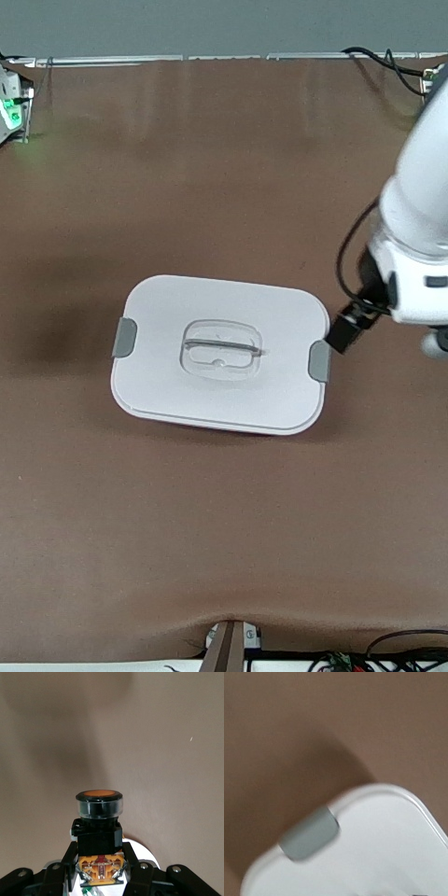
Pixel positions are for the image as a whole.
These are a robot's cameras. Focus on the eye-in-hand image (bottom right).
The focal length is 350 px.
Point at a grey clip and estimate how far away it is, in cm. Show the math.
Position in the image: (308, 834)
Opposite edges: (285, 854), (336, 817)
Size in pixels = √((336 - 285)² + (854 - 817)²) = 63 px
True size ≈ 6.6 cm
Depth = focal length × true size / size in pixels = 350 × 6.6 / 63 = 36.7 cm
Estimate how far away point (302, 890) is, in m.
0.382
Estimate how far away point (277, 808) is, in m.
0.524
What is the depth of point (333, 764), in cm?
51.8
